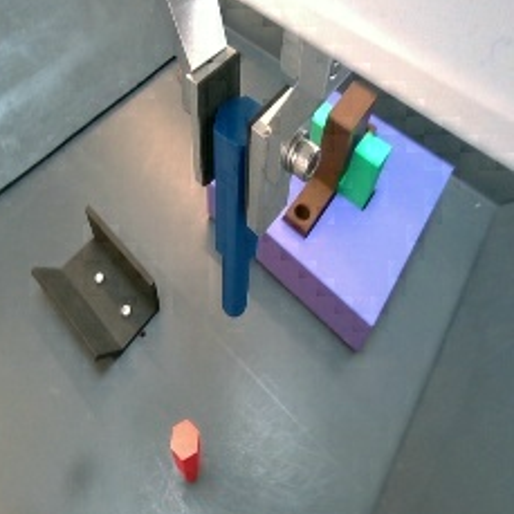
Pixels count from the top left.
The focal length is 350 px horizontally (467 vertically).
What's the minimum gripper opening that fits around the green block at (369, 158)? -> I'd estimate 31 mm.
